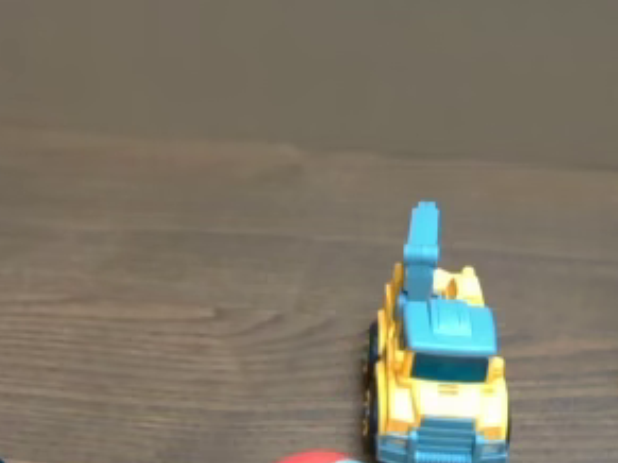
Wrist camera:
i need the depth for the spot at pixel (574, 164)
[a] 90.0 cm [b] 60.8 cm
b

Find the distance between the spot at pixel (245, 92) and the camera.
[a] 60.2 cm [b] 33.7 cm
a

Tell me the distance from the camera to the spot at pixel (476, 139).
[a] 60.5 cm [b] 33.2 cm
a

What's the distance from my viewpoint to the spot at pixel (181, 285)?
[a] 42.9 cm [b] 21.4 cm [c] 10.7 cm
a

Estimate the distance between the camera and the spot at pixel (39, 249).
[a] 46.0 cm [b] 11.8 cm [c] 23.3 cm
a

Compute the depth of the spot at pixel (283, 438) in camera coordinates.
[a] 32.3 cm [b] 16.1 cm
a

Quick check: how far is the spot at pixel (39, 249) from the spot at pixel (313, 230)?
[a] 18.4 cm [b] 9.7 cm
a

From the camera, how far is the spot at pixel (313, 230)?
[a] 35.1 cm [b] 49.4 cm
b

